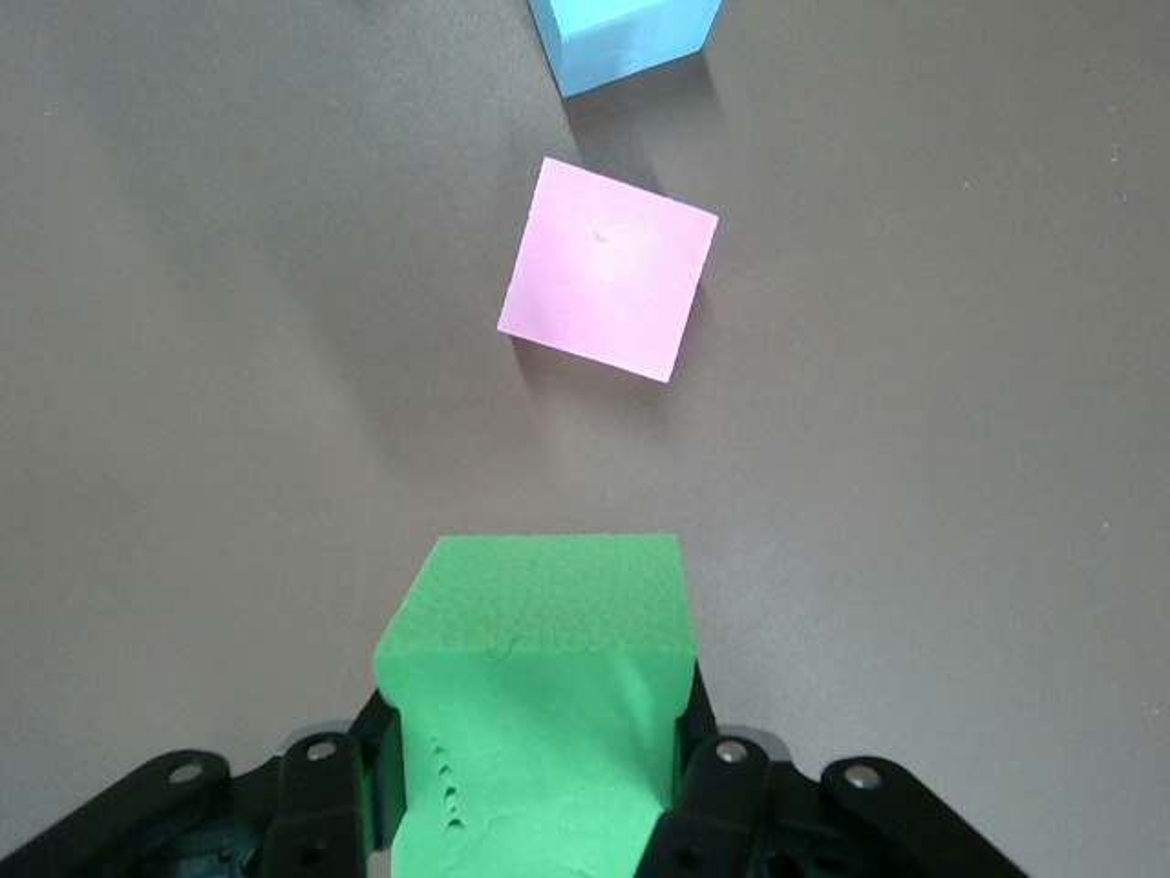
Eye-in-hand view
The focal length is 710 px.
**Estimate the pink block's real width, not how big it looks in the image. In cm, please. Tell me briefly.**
Best guess: 6.1 centimeters.

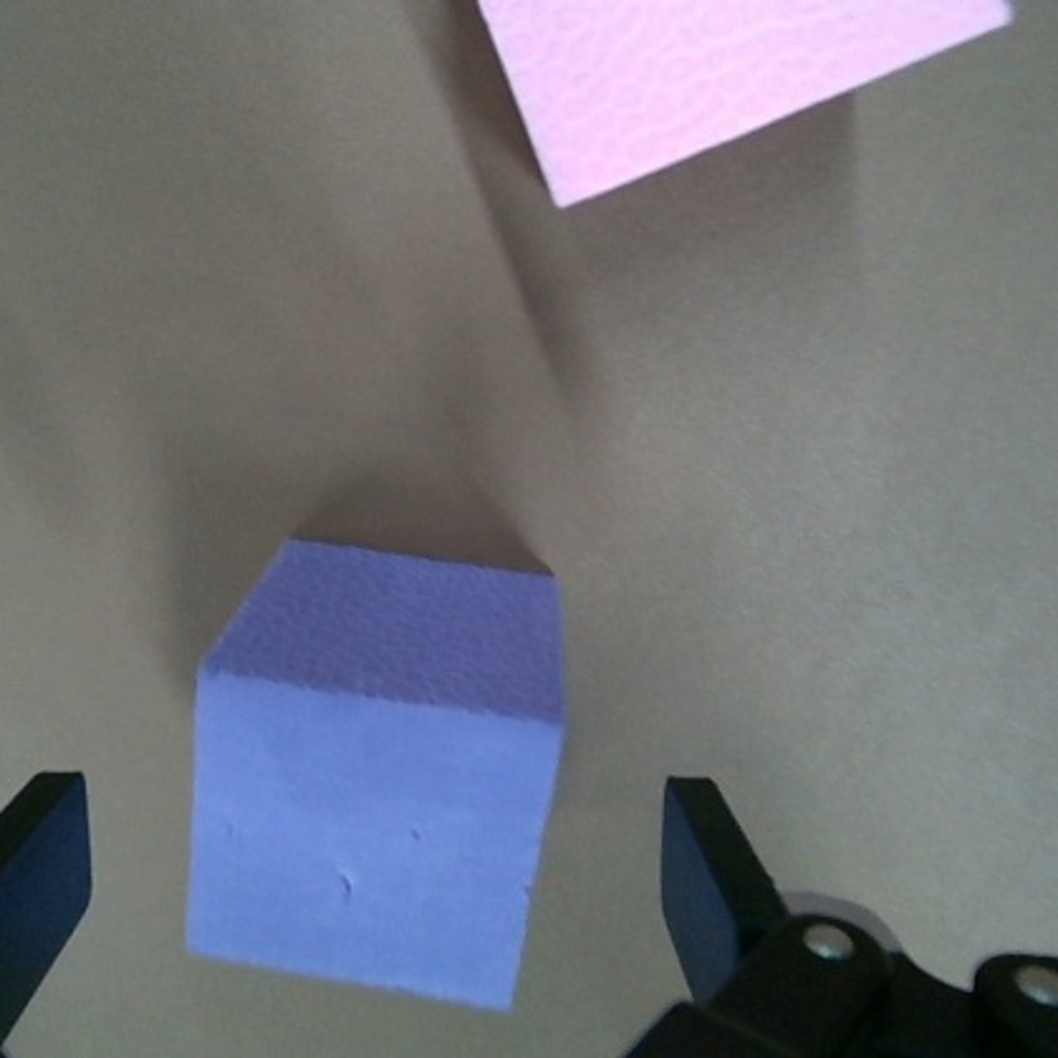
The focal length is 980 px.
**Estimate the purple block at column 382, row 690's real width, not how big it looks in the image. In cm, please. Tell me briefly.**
Best guess: 5.6 centimeters.

